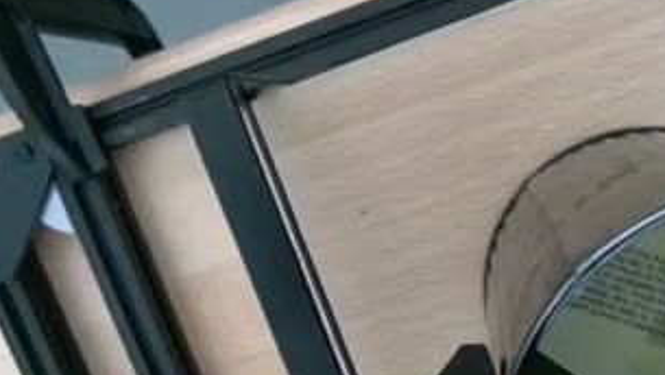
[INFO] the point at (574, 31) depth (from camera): 6 in
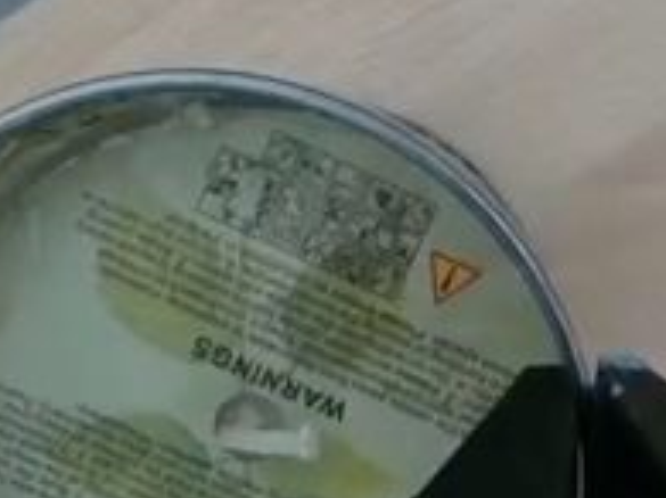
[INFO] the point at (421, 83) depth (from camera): 7 in
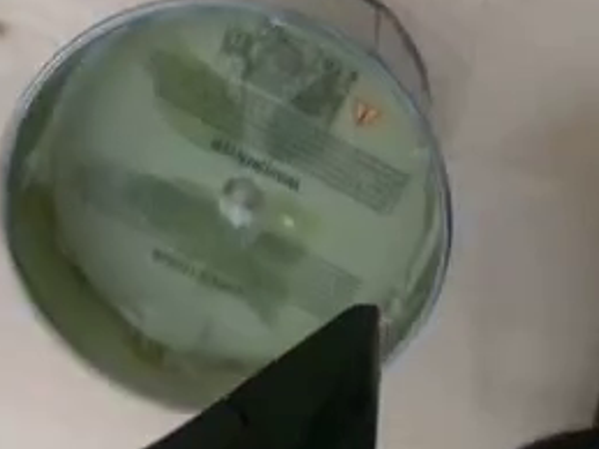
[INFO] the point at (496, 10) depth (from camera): 8 in
